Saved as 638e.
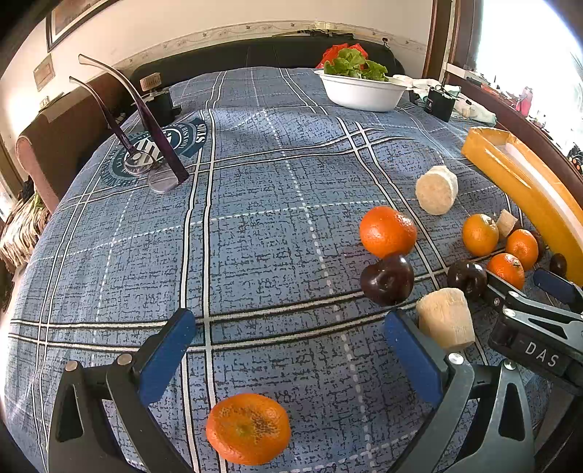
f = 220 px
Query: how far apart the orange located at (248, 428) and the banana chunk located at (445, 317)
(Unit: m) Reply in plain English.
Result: The distance separating the orange located at (248, 428) and the banana chunk located at (445, 317) is roughly 0.10 metres.
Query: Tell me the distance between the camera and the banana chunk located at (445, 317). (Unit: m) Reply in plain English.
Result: The banana chunk located at (445, 317) is at a depth of 0.09 metres.
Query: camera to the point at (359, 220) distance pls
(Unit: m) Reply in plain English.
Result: The z-distance from the camera to the point at (359, 220) is 0.16 metres.
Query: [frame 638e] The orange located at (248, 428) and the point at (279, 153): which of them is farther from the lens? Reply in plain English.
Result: Of the orange located at (248, 428) and the point at (279, 153), the more remote from the camera is the point at (279, 153).
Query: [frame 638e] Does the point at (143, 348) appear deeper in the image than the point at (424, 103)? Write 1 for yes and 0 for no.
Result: 0
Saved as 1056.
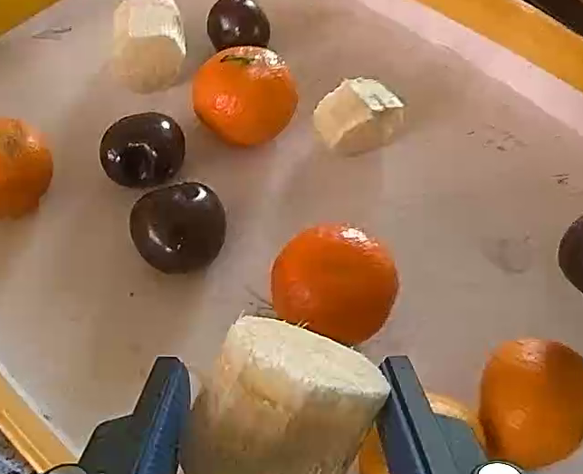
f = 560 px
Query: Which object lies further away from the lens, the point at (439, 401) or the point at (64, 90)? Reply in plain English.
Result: Of the point at (439, 401) and the point at (64, 90), the camera is farther from the point at (64, 90).
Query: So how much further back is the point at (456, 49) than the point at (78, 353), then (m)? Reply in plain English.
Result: The depth gap between the point at (78, 353) and the farther point at (456, 49) is 0.08 metres.
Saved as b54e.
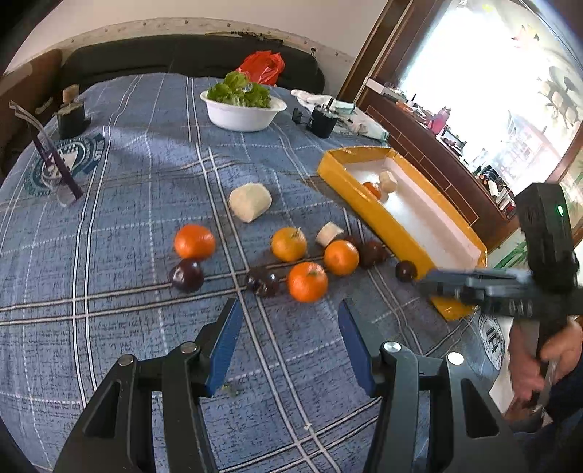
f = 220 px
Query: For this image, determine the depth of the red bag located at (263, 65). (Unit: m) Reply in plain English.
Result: The range from the camera to the red bag located at (263, 65) is 0.81 metres.
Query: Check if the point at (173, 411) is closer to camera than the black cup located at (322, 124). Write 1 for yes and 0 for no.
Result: 1
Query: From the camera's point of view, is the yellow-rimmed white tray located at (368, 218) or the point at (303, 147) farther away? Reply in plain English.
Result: Measured from the camera, the farther of the point at (303, 147) and the yellow-rimmed white tray located at (368, 218) is the point at (303, 147).
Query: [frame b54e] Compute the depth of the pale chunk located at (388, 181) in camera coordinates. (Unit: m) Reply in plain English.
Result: The range from the camera to the pale chunk located at (388, 181) is 0.36 metres.
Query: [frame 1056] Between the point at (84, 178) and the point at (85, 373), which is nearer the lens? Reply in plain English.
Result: Looking at the point at (85, 373) and the point at (84, 178), what sits nearer the lens is the point at (85, 373).
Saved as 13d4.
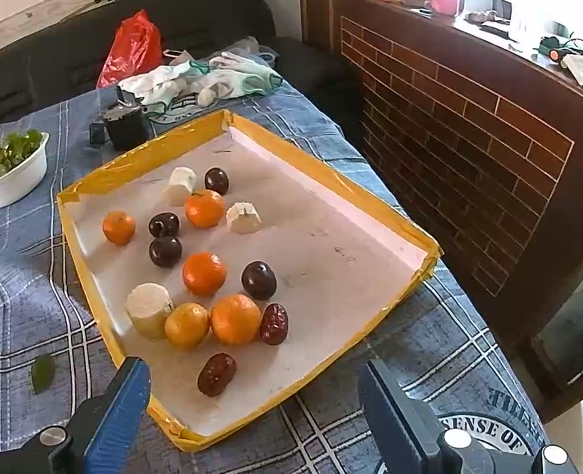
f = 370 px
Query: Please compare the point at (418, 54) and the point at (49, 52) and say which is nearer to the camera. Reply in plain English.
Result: Of the point at (418, 54) and the point at (49, 52), the one in front from the camera's view is the point at (418, 54).
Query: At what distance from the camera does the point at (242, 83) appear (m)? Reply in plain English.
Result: The point at (242, 83) sits 0.51 metres from the camera.
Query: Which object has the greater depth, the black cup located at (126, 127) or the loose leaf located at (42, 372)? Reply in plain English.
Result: Comparing the black cup located at (126, 127) with the loose leaf located at (42, 372), the object at greater depth is the black cup.
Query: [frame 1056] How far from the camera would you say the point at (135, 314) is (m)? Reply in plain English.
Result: From where the picture was taken, the point at (135, 314) is about 0.17 metres away.
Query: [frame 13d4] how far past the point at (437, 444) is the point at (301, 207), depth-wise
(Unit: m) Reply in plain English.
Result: Seen from the camera, the point at (301, 207) lies further off than the point at (437, 444) by about 0.29 metres.
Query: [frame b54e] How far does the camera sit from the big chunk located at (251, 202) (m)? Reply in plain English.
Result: The z-distance from the camera to the big chunk located at (251, 202) is 0.22 metres.
